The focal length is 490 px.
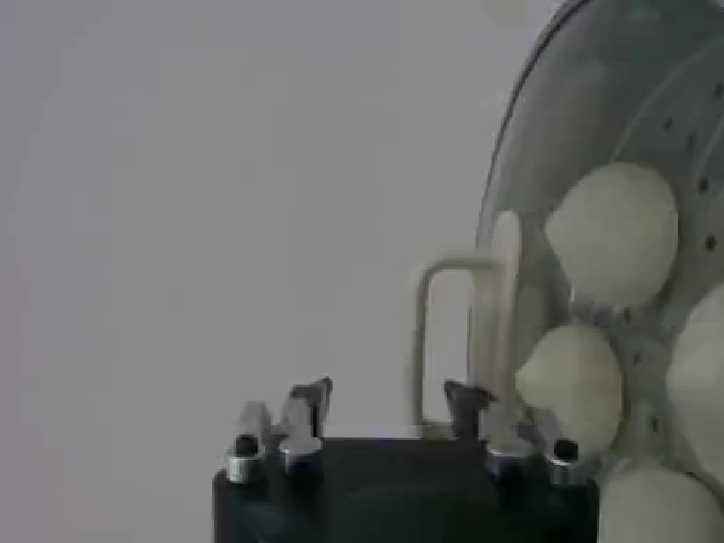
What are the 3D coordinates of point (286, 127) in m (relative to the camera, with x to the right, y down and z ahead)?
(-0.085, -0.163, 0.555)

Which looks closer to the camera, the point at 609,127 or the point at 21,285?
the point at 609,127

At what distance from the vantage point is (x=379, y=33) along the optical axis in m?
0.55

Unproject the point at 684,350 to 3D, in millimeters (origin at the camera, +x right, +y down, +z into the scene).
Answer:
(113, 28, 166)

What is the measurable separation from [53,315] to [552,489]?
593 millimetres

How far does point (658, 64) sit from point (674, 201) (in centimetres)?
7.0

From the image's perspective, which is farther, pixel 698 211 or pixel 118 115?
pixel 118 115

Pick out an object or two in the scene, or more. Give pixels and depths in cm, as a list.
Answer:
- smooth cream-white steamed baozi [614, 233]: 24.9 cm

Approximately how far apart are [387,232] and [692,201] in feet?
1.15

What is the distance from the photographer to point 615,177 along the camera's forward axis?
0.26 metres

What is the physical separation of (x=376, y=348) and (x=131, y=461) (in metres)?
0.32

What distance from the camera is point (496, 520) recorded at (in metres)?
0.11

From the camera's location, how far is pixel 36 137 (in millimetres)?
552

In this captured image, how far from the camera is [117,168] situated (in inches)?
21.82

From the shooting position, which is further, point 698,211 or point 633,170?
point 633,170

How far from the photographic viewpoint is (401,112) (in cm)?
55.6

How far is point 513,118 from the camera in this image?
0.972ft

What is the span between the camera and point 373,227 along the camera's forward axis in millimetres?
561
